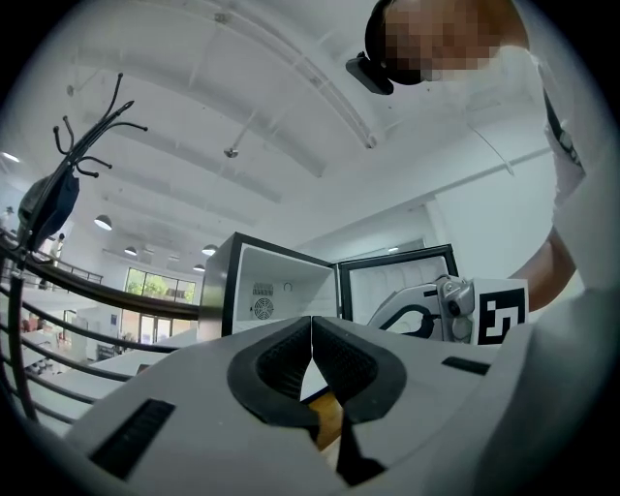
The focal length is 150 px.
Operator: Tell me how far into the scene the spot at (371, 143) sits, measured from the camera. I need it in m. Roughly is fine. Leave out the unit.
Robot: 2.4
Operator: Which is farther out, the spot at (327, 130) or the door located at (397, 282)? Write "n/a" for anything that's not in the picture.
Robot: spot at (327, 130)
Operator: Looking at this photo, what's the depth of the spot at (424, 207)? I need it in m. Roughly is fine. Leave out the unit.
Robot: 3.1
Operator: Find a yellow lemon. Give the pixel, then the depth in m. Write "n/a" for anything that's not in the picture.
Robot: n/a
